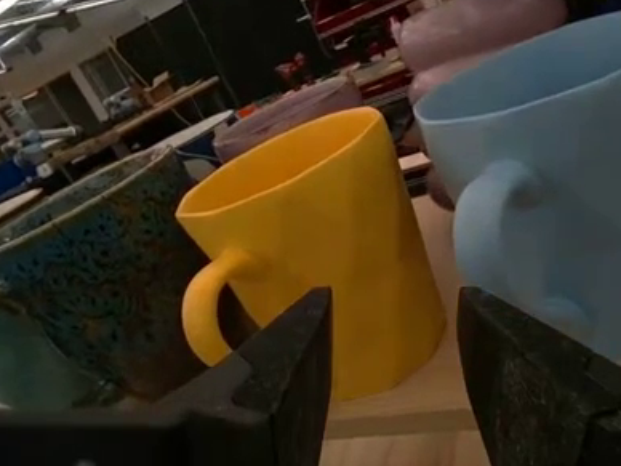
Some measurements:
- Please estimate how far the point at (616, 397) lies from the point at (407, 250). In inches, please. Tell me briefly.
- The point at (616, 397) and the point at (407, 250) sit about 5.8 inches from each other.
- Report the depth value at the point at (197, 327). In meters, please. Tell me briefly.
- The point at (197, 327) appears at a camera distance of 0.174 meters.
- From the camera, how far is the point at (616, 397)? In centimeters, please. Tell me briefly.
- The point at (616, 397) sits 5.9 centimeters from the camera.
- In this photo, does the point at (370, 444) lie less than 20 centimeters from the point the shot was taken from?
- no
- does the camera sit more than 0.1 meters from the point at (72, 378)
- yes
